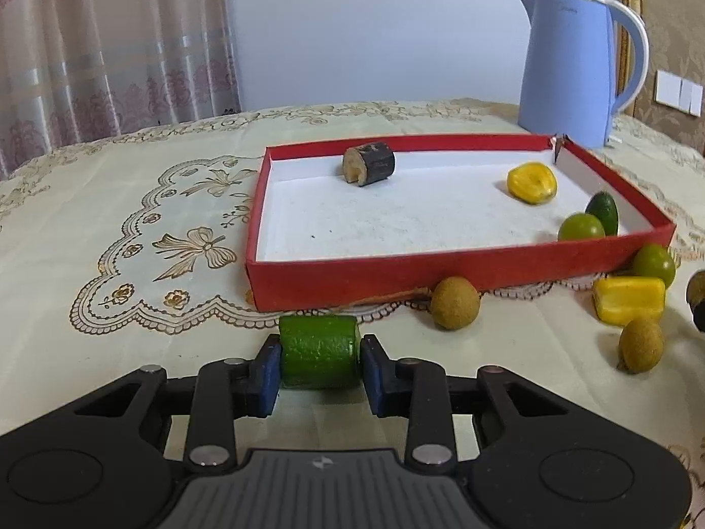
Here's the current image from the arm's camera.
1. How wide does the hand have to open to take the dark sugarcane chunk near <368, 163>? Roughly is fine. Answer in a sentence.
To grasp the dark sugarcane chunk near <368, 163>, the gripper must open about 5 cm.
2. Estimate how far from the lens the blue kettle is. Roughly is fine. Answer in a sentence.
The camera is separated from the blue kettle by 41 cm.
